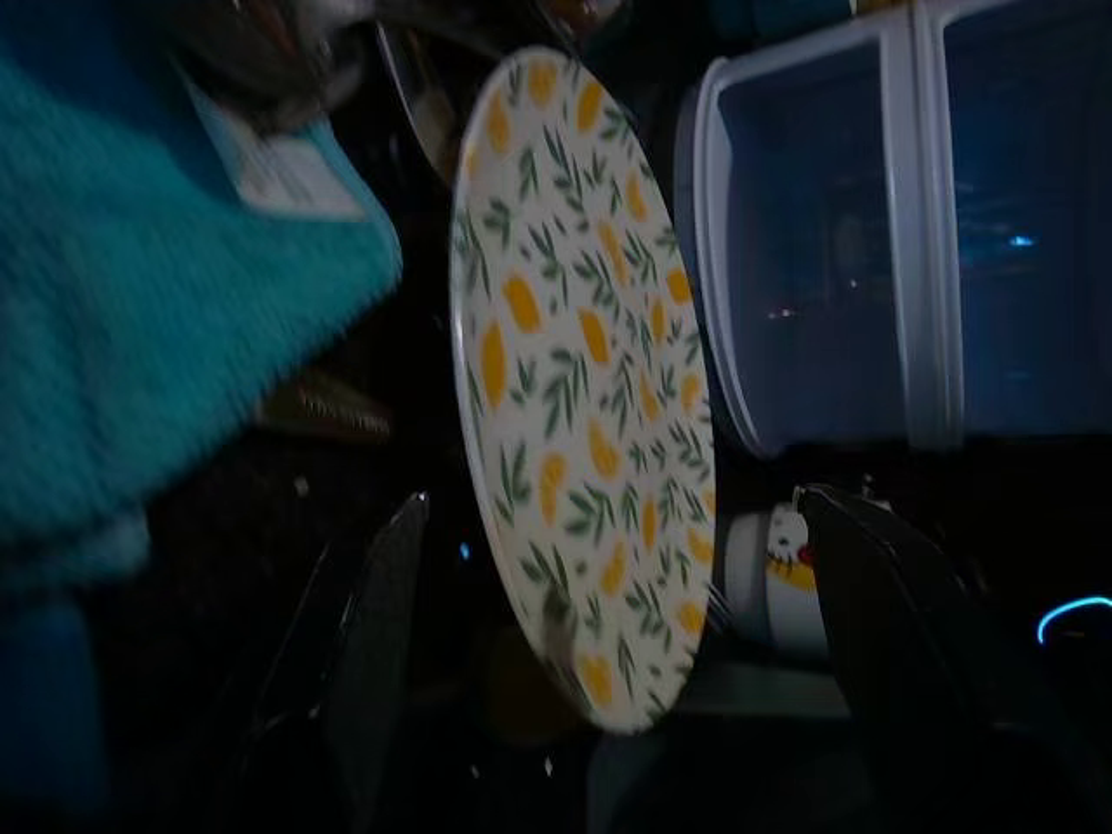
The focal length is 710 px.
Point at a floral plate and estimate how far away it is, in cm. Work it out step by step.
Pixel: (574, 398)
Edges: (533, 48), (631, 732)
Size in the image = √((631 − 533)² + (732 − 48)²) = 691 px
True size ≈ 19.0 cm
Distance from the camera = focal length × true size / size in the image = 710 × 19.0 / 691 = 19.5 cm
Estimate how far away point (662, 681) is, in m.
0.222
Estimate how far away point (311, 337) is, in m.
0.114
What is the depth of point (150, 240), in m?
0.096
